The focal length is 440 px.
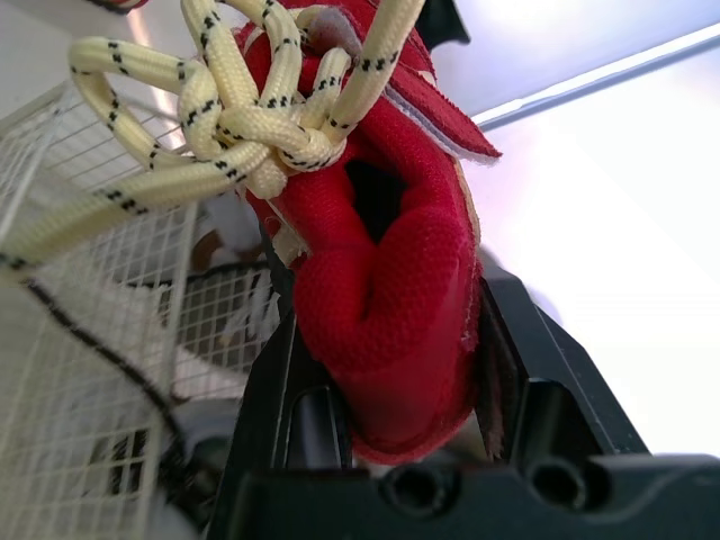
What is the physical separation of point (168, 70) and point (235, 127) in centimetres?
1.5

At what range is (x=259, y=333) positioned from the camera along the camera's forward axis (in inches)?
10.95

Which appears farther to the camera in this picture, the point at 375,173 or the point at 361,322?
the point at 375,173

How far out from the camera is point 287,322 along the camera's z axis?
3.14 inches

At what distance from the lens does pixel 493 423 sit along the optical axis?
72mm

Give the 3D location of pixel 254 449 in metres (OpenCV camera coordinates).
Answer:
(-0.014, 0.025, 0.059)

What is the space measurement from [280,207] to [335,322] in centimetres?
2.6

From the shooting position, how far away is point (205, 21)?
0.069 meters

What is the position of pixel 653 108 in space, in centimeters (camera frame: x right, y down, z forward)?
(59.0, -31.9, 87.8)

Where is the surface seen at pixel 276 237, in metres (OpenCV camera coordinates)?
(-0.018, -0.006, 0.092)

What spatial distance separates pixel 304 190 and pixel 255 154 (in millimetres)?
11

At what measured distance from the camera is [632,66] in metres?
0.918

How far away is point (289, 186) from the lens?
0.074 meters

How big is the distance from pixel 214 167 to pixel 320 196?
0.058ft

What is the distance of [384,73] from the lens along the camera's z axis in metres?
0.064

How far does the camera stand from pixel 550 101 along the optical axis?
0.985m

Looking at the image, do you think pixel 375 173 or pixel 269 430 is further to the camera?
pixel 375 173

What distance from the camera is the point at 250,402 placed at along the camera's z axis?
6.6cm

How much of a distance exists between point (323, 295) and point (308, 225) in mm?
15

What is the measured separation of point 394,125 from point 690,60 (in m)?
1.125

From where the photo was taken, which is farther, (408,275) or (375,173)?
(375,173)
